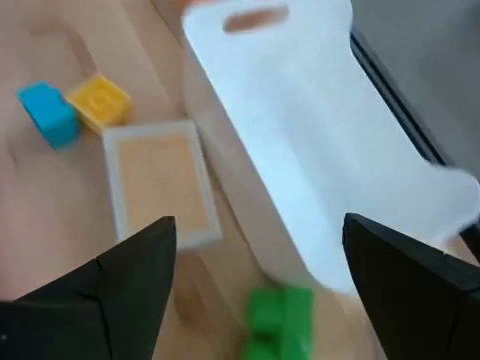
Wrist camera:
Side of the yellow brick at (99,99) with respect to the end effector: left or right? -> left
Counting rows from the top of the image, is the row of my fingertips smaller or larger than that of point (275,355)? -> smaller
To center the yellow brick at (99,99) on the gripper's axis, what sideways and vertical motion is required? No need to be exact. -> left: 11 cm and up: 3 cm
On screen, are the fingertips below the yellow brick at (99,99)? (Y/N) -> Y
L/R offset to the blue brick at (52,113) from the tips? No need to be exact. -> left: 13 cm
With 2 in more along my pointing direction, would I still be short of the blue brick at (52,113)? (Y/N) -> Y
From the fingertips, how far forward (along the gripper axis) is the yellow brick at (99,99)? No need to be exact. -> 14 cm
